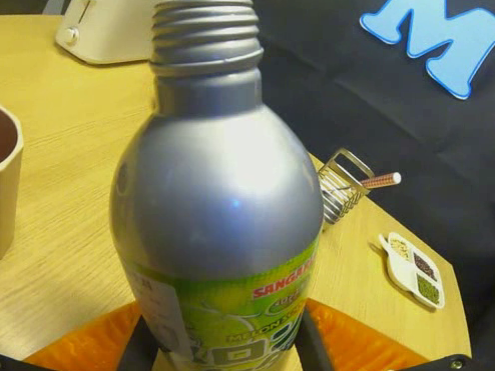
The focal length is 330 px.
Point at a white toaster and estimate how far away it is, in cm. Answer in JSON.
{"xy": [106, 15], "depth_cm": 44.1}
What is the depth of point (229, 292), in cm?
8.0
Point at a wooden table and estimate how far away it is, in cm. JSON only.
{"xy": [51, 272], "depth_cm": 21.3}
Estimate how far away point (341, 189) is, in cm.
41.5
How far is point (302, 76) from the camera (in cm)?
72.9
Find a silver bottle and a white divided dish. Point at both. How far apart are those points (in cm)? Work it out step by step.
Silver bottle: at (214, 200), depth: about 7.3 cm
White divided dish: at (412, 270), depth: about 42.8 cm
Difference in the image plane: about 32.7 cm
Depth difference = 42.8 - 7.3 = 35.5 cm
Distance = sqrt(difference in the image plane^2 + depth difference^2) = sqrt(32.7^2 + 35.5^2) = 48.3 cm
